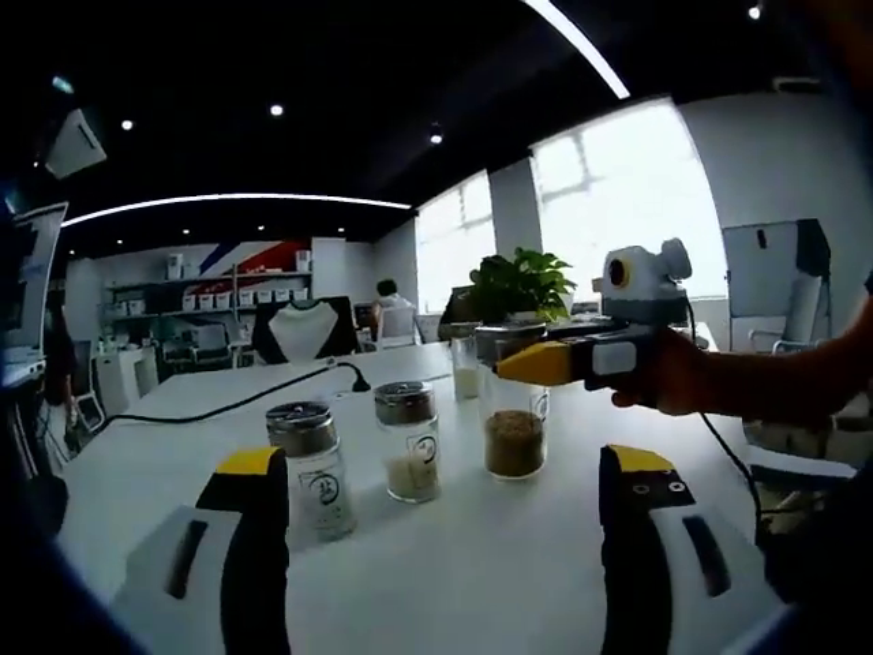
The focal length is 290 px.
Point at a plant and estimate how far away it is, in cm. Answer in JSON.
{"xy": [528, 283], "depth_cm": 93.7}
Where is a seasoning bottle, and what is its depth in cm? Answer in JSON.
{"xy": [404, 403], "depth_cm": 18.9}
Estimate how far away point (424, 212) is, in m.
4.30
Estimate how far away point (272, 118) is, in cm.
188.2
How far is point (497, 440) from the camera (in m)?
0.20
